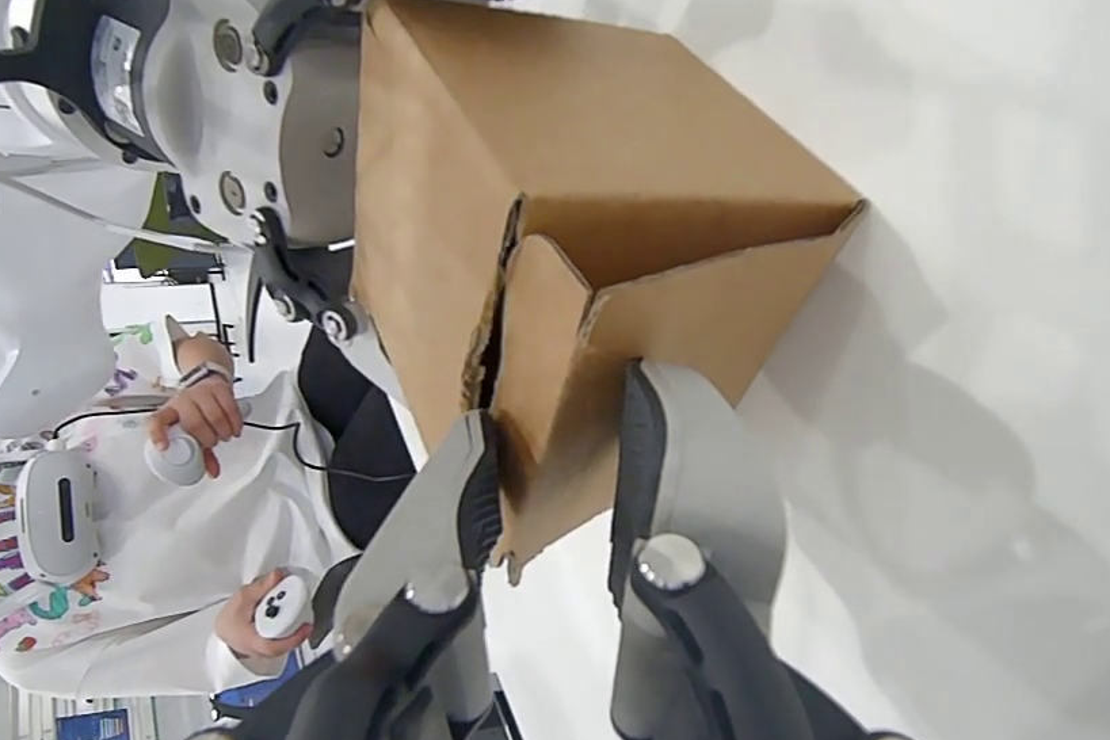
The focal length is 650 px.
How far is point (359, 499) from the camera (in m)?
0.789
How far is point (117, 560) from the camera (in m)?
0.779
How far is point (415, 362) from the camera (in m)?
0.150
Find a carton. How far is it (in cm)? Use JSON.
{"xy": [568, 201], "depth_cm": 10.2}
